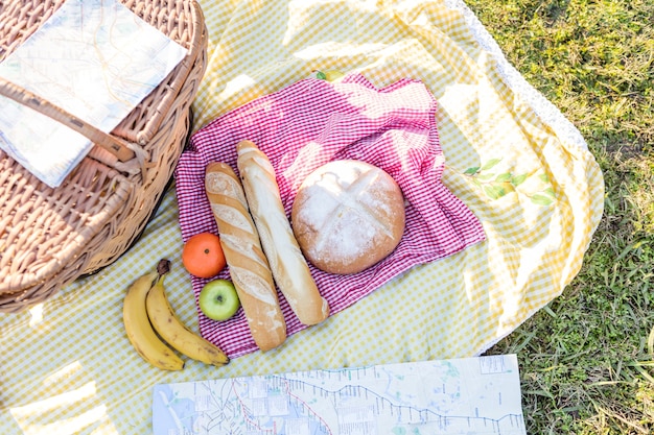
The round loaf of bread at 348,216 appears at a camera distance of 151.2 cm.
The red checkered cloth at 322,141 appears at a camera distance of 161.4 cm.
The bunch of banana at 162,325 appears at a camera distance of 152.6 cm.
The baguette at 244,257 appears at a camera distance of 151.4 cm.
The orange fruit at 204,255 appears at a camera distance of 153.3 cm.
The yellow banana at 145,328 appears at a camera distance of 153.1 cm.
